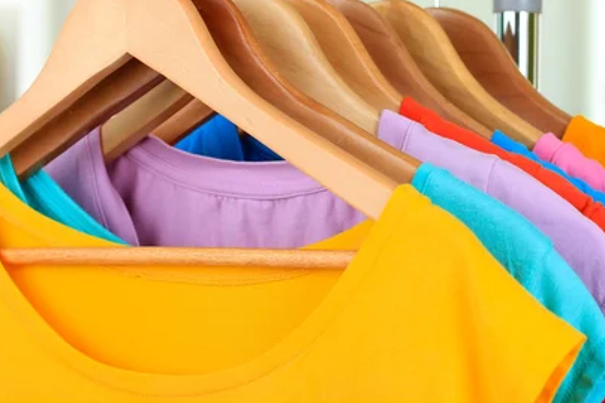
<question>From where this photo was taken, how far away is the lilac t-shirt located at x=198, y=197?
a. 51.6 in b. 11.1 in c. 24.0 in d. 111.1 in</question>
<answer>a.</answer>
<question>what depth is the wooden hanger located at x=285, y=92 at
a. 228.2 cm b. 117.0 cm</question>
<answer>b.</answer>
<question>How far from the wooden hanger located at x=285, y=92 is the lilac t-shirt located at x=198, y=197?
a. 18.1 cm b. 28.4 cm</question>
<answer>a.</answer>
